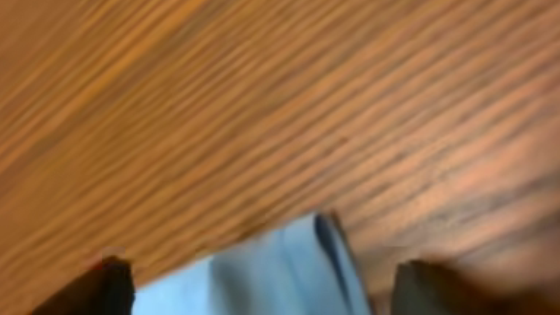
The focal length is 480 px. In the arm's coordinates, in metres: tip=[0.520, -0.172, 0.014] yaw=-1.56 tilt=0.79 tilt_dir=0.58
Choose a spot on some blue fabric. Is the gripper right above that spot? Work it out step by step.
Blue fabric: at (260, 311)
Going straight down, the gripper lands at: (308, 271)
Error right in the picture ~ -0.014 m
Error up in the picture ~ -0.011 m
Picture right, in the arm's axes = (cos(yaw), sin(yaw)) = (cos(-1.56), sin(-1.56)) = (0.011, -1.000)
Picture up, in the arm's axes = (-sin(yaw), cos(yaw)) = (1.000, 0.011)
Move = error right * picture right + error up * picture up = -0.014 * (0.011, -1.000) + (-0.011) * (1.000, 0.011) = (-0.011, 0.014) m
New position = tip + move = (0.520, -0.172) + (-0.011, 0.014) = (0.509, -0.158) m
Distance to move = sqrt((-0.011)**2 + 0.014**2) = 0.018 m
Lined up (within 0.02 m)? 0.018 < 0.02, so yes
